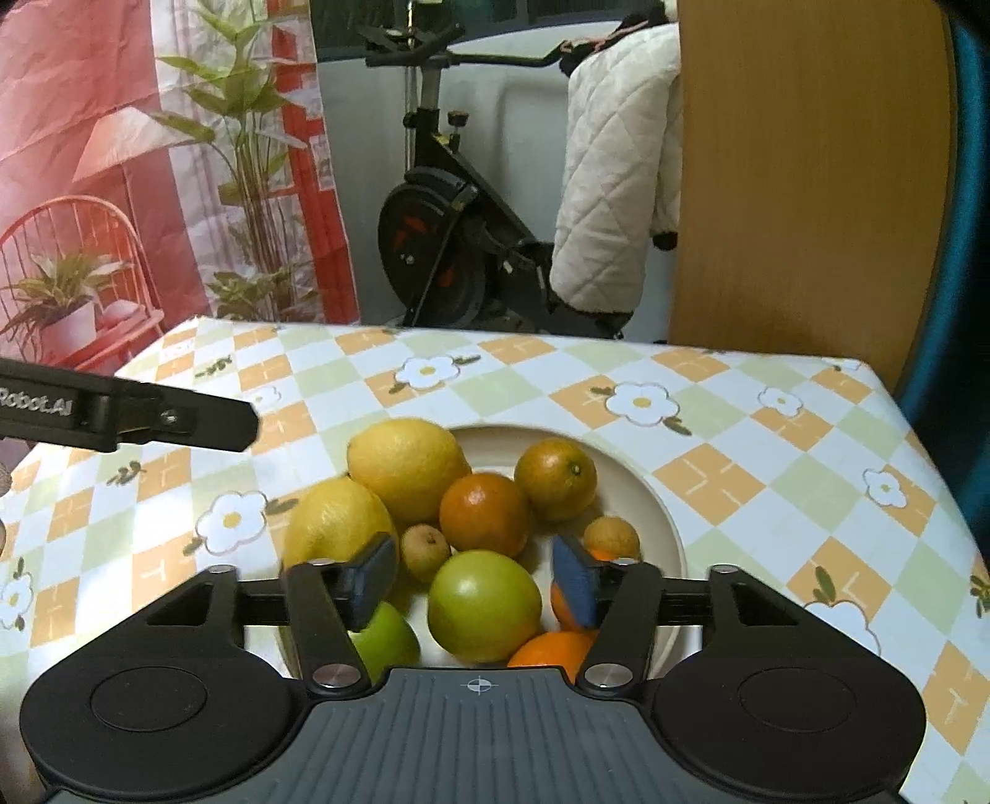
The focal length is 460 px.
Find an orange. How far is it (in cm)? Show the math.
Pixel: (482, 512)
Endpoints: (440, 507), (528, 518)
Size in the image = √((528 − 440)² + (518 − 507)²) = 89 px
Physical size ≈ 4.2 cm
Distance from the camera = focal length × physical size / size in the image = 460 × 4.2 / 89 = 21.7 cm
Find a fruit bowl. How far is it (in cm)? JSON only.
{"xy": [493, 448], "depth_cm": 27.6}
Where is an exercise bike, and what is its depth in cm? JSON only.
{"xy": [462, 261], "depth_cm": 116.7}
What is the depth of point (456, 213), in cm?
105.8
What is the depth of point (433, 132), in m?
1.008
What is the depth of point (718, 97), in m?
0.331
